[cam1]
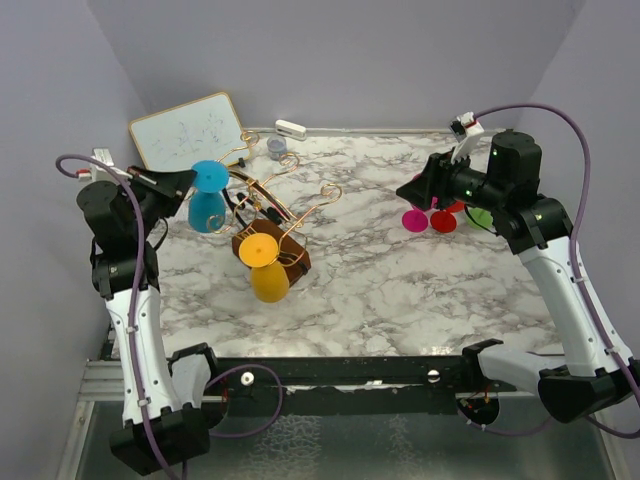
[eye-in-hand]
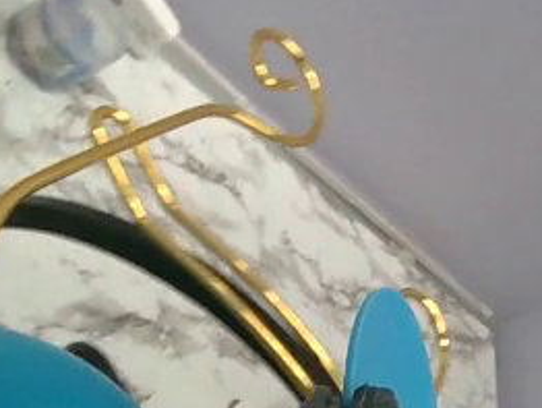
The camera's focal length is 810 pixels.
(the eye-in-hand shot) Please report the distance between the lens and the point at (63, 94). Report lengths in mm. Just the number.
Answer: 609
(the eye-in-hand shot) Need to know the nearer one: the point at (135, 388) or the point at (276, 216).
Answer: point at (135, 388)
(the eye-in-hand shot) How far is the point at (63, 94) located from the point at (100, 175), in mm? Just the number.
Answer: 61
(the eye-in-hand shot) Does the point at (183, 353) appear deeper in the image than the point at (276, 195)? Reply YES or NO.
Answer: NO
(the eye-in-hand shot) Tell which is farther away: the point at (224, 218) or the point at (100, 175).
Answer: point at (224, 218)
